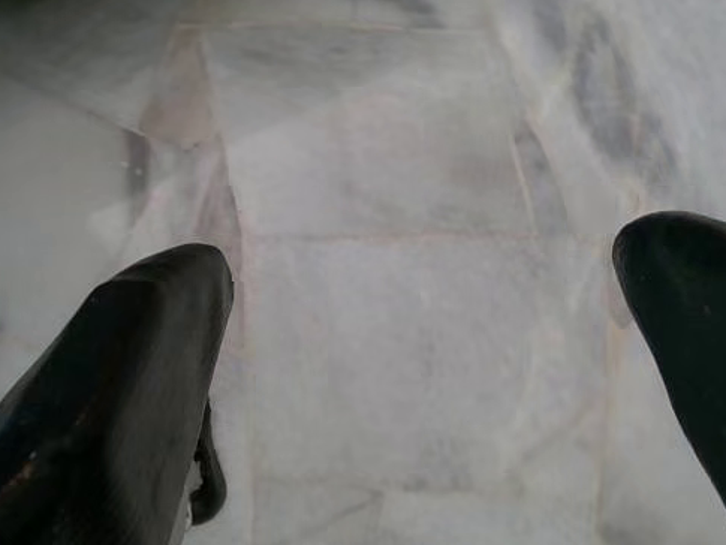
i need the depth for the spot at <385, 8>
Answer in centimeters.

Maybe 68.2 centimeters.

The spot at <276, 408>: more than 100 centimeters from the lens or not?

Nope.

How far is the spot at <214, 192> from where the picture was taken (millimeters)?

About 642 millimeters.

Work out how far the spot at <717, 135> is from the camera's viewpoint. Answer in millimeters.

I'd say 745 millimeters.

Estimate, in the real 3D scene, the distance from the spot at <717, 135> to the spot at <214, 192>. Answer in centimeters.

Roughly 59.6 centimeters in a straight line.

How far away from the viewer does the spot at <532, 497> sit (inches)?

27.3 inches.

